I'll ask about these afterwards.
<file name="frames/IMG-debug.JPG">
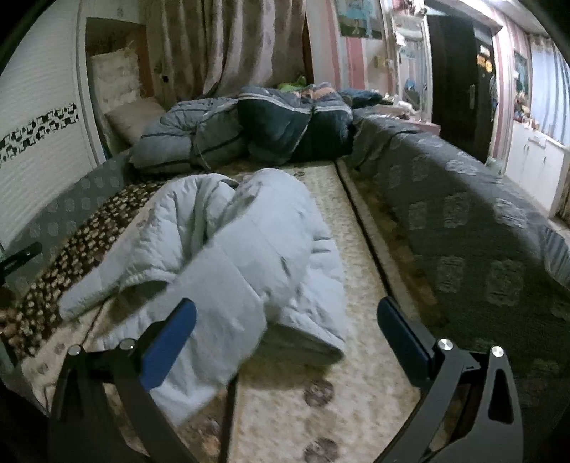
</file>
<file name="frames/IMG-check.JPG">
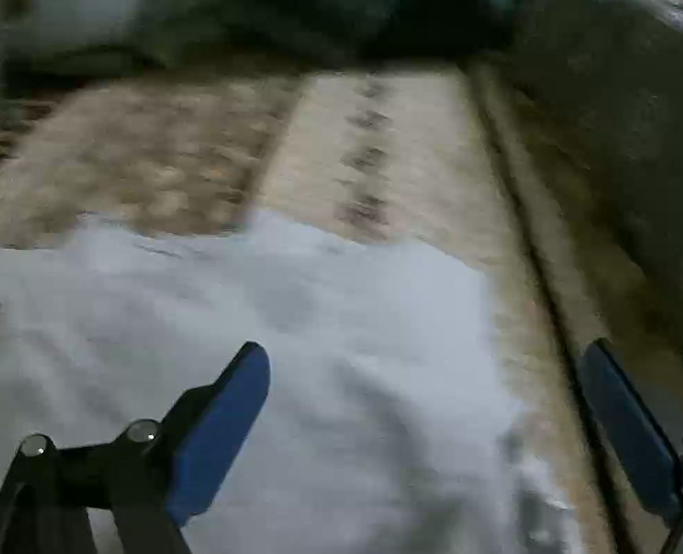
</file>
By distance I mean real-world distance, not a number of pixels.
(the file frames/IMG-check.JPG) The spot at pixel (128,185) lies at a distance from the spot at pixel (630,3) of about 72.2 centimeters.
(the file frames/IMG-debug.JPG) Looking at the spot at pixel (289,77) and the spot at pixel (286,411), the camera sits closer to the spot at pixel (286,411).
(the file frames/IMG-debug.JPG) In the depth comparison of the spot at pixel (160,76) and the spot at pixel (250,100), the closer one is the spot at pixel (250,100).
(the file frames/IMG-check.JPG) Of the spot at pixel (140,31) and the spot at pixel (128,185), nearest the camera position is the spot at pixel (128,185).
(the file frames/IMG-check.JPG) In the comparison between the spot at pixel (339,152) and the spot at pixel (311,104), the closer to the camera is the spot at pixel (339,152).
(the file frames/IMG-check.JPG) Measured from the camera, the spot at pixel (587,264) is 35.9 centimeters away.
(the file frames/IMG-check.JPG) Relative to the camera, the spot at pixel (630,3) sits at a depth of 36.4 centimeters.
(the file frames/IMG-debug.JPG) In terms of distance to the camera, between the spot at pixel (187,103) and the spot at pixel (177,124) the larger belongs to the spot at pixel (187,103).
